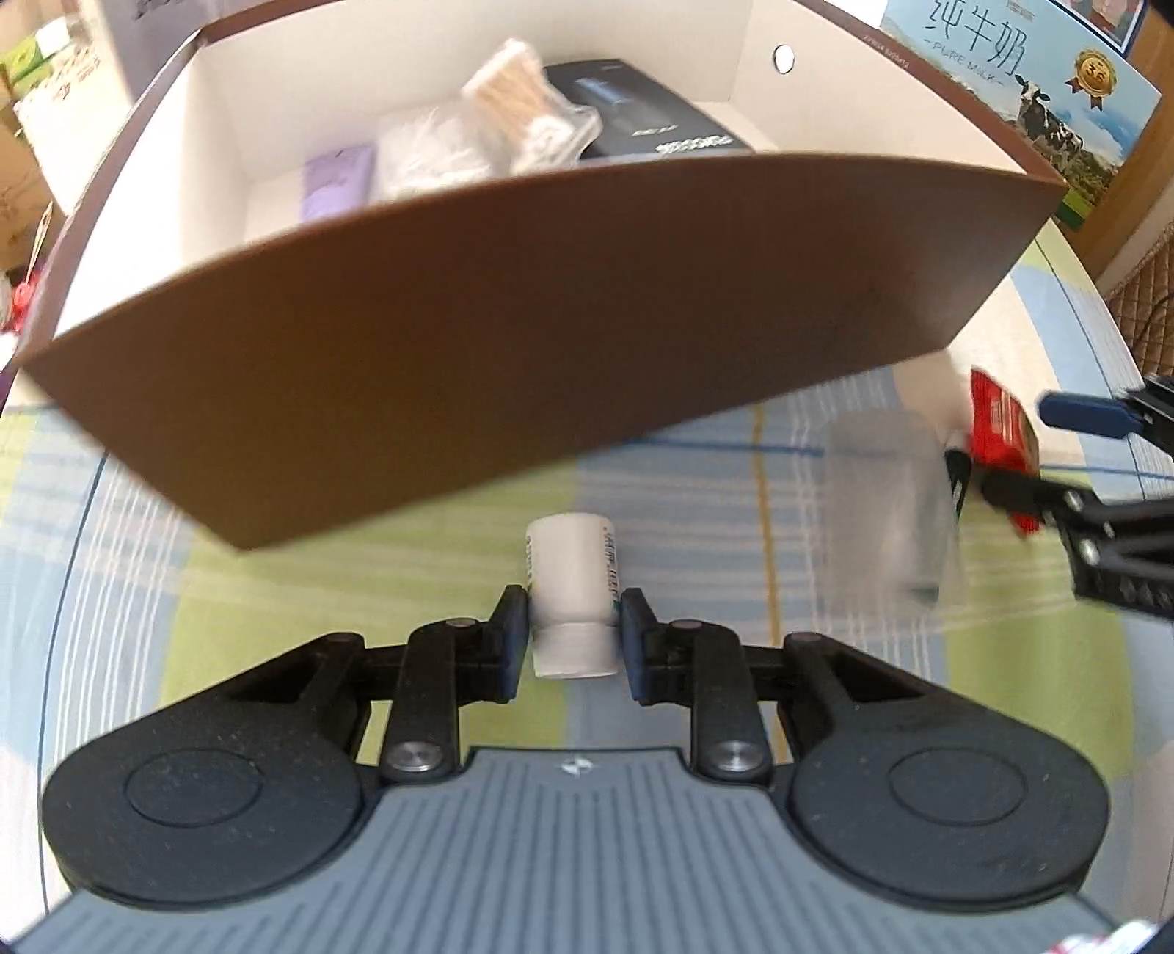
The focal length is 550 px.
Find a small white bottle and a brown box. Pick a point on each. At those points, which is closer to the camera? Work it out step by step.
Small white bottle: pixel (571, 588), depth ≈ 14.6 cm
Brown box: pixel (557, 323), depth ≈ 12.4 cm
Comparison: 12.4 < 14.6
Answer: brown box
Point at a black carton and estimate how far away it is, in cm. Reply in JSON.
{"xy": [646, 118], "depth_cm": 22.8}
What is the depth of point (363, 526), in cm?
18.1
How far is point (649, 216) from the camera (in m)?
0.101
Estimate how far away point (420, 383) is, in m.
0.125
